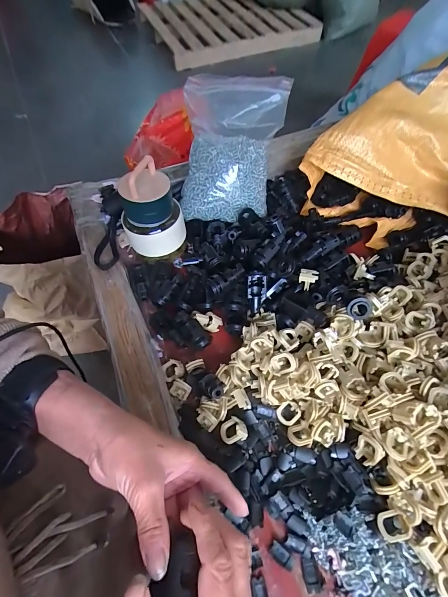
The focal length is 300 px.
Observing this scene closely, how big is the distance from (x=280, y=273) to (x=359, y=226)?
17.4cm

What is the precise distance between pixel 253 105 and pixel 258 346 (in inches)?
14.09

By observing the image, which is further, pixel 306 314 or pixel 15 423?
pixel 306 314

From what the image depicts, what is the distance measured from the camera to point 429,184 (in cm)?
42.6

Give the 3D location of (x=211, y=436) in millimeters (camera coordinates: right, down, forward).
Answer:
(-13, 145, 317)

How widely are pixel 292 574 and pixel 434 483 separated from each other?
150 millimetres

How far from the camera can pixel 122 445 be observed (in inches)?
8.69

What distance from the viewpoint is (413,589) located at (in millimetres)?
255

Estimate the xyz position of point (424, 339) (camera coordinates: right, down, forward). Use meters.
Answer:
(0.212, 0.043, 0.317)

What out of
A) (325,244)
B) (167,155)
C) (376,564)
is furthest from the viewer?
(167,155)

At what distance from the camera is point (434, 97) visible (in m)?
0.41

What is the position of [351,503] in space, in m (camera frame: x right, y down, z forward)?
(0.119, 0.191, 0.280)

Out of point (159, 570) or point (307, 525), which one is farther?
point (307, 525)

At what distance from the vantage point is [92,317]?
34.27 inches

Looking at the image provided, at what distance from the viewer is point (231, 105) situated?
1.425ft

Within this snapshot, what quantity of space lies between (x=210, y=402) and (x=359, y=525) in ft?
0.57

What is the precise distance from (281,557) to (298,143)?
0.57 m

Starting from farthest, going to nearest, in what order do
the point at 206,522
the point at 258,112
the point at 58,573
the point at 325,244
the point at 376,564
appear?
the point at 258,112 → the point at 325,244 → the point at 376,564 → the point at 58,573 → the point at 206,522

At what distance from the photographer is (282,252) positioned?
38.2 centimetres

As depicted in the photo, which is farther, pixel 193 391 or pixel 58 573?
pixel 193 391

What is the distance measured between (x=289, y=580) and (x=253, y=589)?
3.3 cm

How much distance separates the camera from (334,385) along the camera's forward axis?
0.31 meters

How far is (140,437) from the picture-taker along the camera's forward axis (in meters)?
0.23
